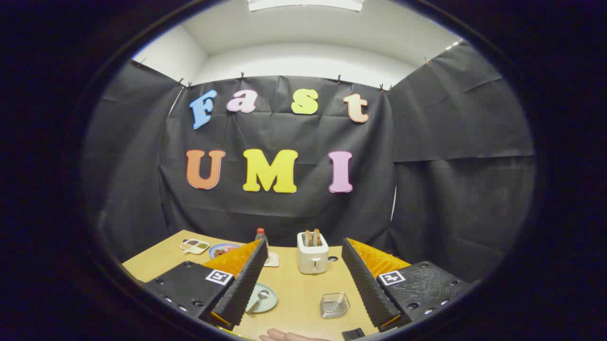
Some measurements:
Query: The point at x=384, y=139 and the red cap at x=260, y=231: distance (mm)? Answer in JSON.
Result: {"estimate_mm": 1025}
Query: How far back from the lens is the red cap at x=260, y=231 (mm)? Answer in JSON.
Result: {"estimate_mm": 600}
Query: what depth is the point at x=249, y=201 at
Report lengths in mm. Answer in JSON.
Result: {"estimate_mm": 936}
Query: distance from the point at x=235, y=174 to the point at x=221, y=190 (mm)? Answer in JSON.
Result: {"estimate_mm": 167}
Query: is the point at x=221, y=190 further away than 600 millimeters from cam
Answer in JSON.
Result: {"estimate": true}
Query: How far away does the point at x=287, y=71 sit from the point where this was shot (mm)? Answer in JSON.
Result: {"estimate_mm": 1003}
